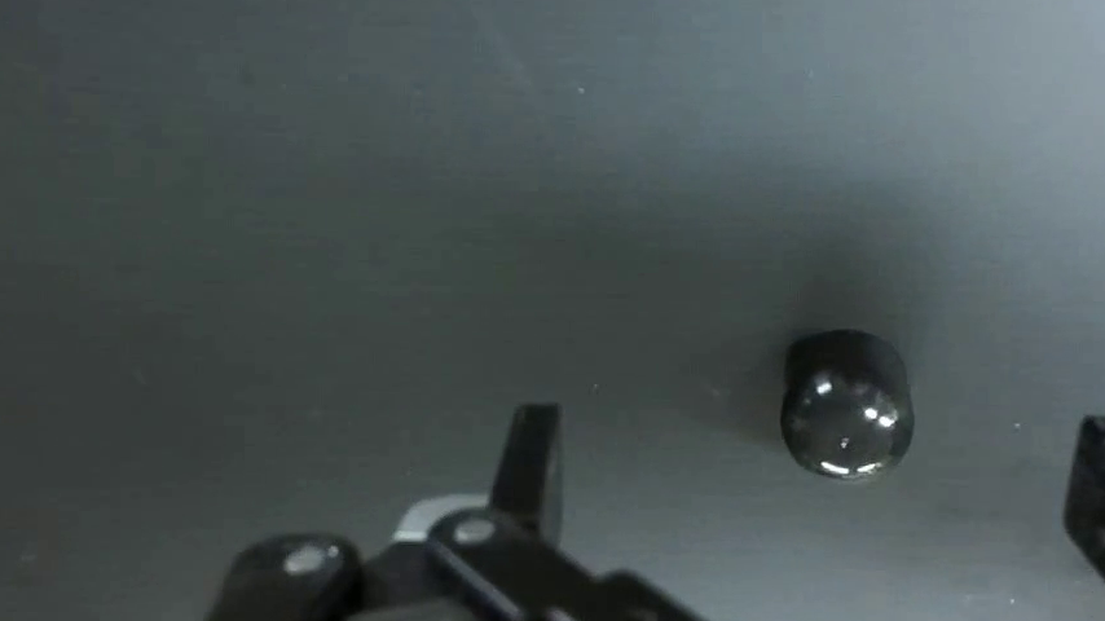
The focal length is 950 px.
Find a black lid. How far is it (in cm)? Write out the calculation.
Location: (848, 408)
Edges: (782, 404), (911, 404)
Size in the image = 911 - 782 = 129 px
Physical size ~ 4.9 cm
Distance from the camera = focal length * physical size / size in the image = 950 * 4.9 / 129 = 36.1 cm
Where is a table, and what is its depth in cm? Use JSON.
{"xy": [263, 163], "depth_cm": 42.5}
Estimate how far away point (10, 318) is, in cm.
48.4
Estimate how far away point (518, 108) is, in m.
0.39
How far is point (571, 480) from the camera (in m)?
0.45
